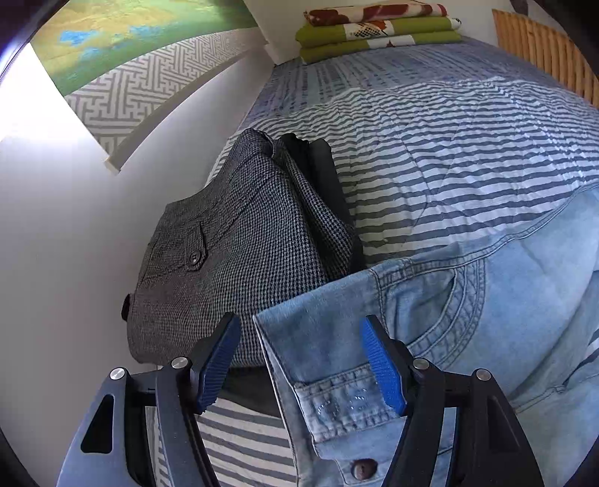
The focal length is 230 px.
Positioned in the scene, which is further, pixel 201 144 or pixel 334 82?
pixel 334 82

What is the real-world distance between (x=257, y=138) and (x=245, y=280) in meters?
0.150

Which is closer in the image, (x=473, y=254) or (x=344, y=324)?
(x=344, y=324)

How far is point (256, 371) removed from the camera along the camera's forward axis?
0.665 ft

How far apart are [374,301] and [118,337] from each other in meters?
0.311

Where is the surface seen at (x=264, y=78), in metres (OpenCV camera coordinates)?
(-0.177, -0.892, 0.916)

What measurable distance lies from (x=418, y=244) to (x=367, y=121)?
0.962ft

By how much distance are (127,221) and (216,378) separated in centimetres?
30.3

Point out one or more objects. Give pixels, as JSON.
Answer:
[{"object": "white wall", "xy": [56, 225]}, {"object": "button", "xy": [361, 468]}]

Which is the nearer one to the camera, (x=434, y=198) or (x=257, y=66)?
(x=434, y=198)

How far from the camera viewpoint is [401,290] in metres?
0.156

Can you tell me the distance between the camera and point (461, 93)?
0.329 metres

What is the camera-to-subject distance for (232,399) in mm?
222

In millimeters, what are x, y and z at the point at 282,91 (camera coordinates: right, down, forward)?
(-63, -624, 724)

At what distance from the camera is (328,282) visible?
15.3cm

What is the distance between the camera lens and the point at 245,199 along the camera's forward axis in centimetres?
21.1

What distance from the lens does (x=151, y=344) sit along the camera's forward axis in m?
0.198

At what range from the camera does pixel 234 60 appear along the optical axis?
1.933 ft
